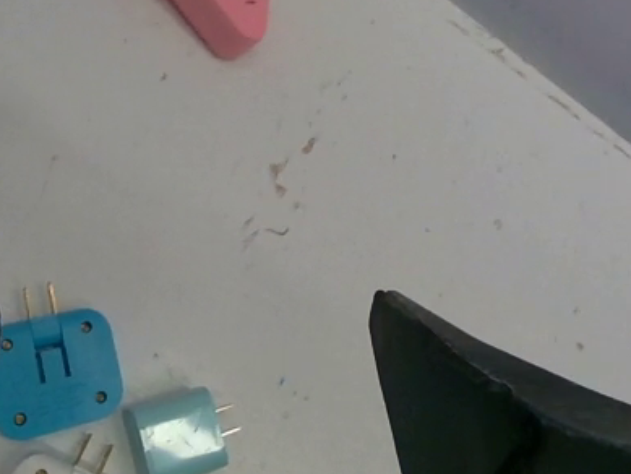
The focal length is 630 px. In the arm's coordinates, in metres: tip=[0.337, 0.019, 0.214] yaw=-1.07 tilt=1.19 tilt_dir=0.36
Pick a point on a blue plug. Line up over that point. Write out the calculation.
Blue plug: at (55, 369)
Spot straight below the gripper: (69, 360)
Error right in the picture ≈ -0.006 m
Error up in the picture ≈ -0.005 m
Picture right, in the arm's axes = (cos(yaw), sin(yaw)) = (cos(-1.07), sin(-1.07)) = (0.480, -0.877)
Picture up, in the arm's axes = (-sin(yaw), cos(yaw)) = (0.877, 0.480)
Move = error right · picture right + error up · picture up = -0.006 · (0.480, -0.877) + (-0.005) · (0.877, 0.480) = (-0.007, 0.003) m
Goal = tip + move = (0.337, 0.019) + (-0.007, 0.003) = (0.330, 0.022) m
Distance to move = √((-0.007)² + 0.003²) = 0.008 m
Lined up before moving (within 0.02 m)? 0.008 < 0.02, so yes
